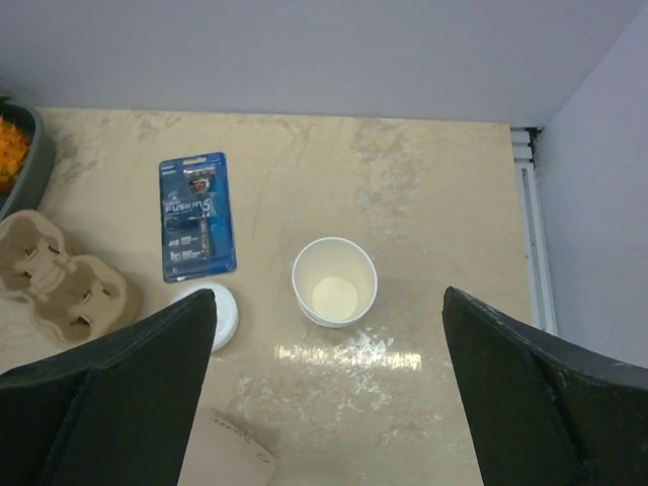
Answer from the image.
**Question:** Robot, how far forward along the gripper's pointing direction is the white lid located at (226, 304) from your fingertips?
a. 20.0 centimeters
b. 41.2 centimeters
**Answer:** a

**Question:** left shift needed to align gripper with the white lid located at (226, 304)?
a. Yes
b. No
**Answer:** a

